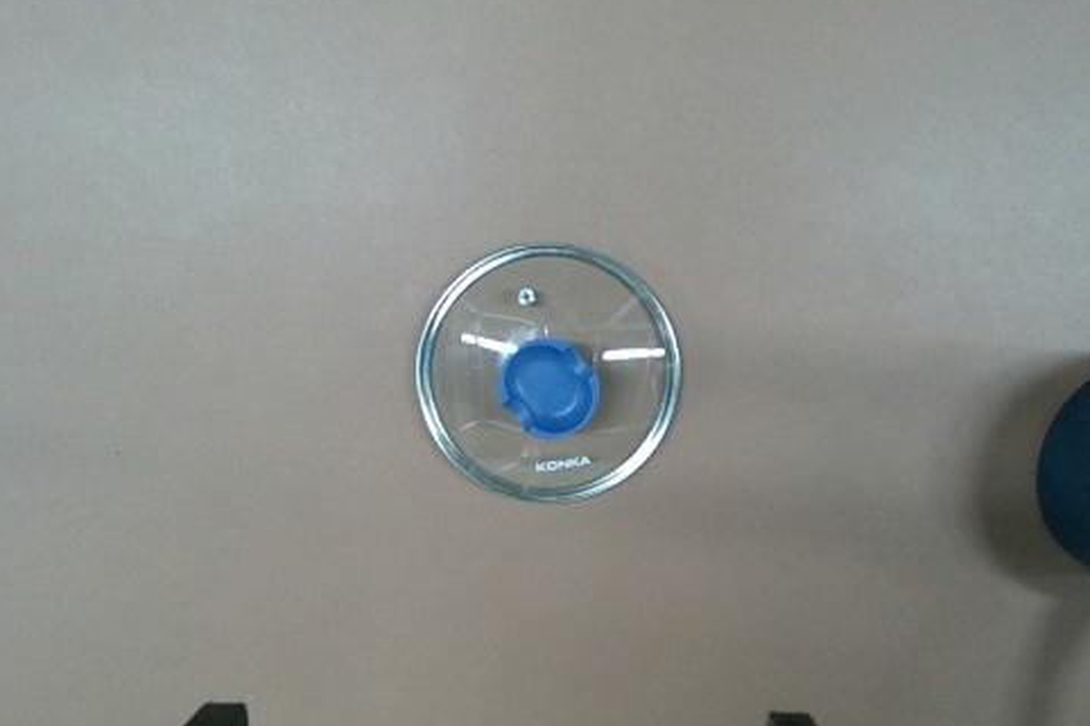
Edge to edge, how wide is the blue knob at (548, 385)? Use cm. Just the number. 5.9
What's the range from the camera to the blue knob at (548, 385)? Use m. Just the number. 0.514
